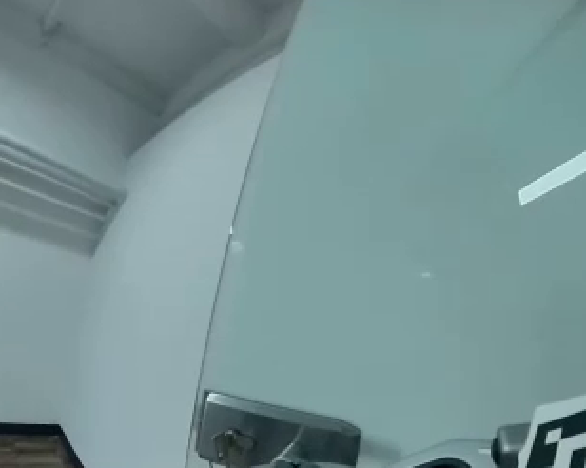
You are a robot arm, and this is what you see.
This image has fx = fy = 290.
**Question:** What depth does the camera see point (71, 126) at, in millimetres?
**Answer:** about 2141 mm

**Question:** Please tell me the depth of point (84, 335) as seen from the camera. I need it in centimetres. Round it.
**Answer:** about 171 cm

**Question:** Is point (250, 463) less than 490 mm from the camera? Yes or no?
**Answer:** yes

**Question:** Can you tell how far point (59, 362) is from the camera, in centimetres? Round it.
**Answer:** about 179 cm

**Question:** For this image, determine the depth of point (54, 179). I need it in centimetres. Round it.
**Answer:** about 186 cm

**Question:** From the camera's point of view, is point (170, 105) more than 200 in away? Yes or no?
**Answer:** no

